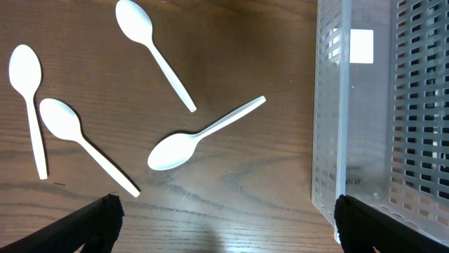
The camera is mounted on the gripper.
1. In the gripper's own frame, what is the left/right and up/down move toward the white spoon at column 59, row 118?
210 millimeters to the left, then 43 millimeters down
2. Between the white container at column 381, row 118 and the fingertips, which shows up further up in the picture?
The white container at column 381, row 118
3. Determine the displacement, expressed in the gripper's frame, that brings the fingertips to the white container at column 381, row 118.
211 millimeters to the right, then 53 millimeters down, then 212 millimeters forward
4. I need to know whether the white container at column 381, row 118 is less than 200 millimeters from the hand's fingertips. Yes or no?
No
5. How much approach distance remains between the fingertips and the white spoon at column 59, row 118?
About 188 millimeters
